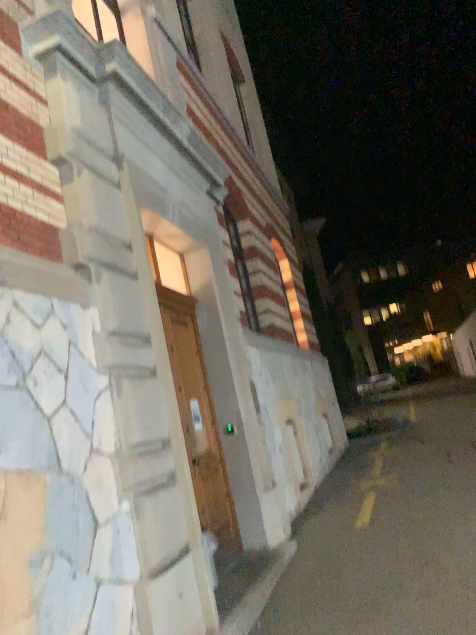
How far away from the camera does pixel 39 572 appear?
2.46 meters

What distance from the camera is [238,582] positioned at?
14.0ft

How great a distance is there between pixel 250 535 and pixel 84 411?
2523 mm

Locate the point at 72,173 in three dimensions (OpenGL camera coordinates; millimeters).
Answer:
(-1187, 986, -3807)

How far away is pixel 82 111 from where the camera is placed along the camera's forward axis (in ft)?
13.4

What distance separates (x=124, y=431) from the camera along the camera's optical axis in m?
3.45

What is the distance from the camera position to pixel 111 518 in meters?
3.13

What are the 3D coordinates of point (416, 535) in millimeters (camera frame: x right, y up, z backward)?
(1649, -2065, -4855)

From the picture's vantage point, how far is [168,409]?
397 cm

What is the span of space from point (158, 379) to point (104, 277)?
0.85 m

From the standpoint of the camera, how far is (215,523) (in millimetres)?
4559

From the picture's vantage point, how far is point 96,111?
4219 mm

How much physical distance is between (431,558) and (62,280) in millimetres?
3656

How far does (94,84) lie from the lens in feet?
13.9

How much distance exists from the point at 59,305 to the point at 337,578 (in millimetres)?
3143

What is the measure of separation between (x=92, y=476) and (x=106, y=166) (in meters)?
2.37

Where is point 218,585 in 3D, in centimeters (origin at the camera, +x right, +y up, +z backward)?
(-15, -217, -418)

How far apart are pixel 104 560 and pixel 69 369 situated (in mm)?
1084
